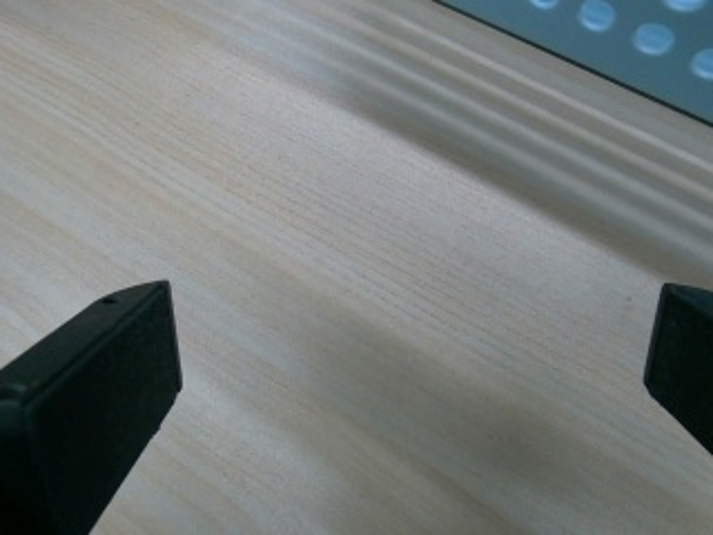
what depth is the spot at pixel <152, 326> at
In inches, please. 3.2 inches.
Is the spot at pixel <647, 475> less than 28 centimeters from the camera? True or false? True.
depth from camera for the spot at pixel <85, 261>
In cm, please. 15.0 centimeters.
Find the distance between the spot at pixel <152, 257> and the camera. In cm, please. 14.8 centimeters.
